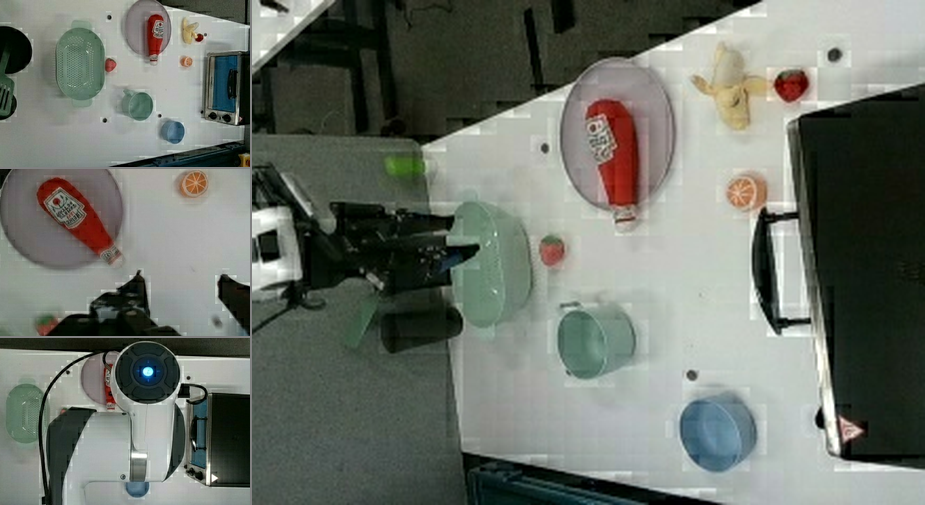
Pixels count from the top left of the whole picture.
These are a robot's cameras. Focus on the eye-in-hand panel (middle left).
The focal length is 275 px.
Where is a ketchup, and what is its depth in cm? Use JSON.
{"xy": [80, 220], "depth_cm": 50.6}
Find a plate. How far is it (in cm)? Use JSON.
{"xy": [23, 239], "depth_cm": 55.0}
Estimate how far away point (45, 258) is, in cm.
55.3
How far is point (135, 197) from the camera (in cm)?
55.9
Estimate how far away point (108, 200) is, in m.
0.551
